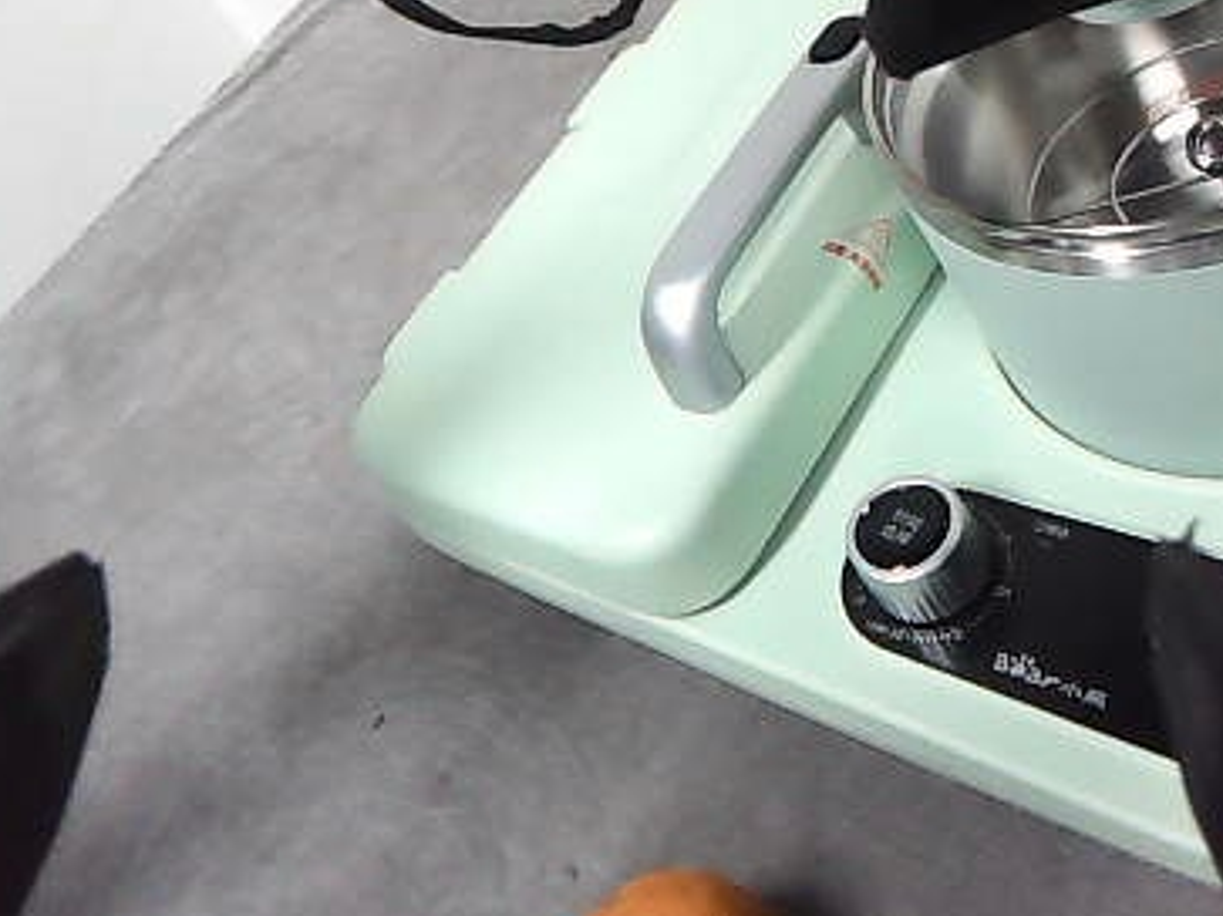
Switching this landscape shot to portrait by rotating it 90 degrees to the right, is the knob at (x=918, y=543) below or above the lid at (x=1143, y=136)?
Above.
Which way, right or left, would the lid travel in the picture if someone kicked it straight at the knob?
Left.
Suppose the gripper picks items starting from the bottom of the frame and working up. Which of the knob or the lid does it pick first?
The knob.
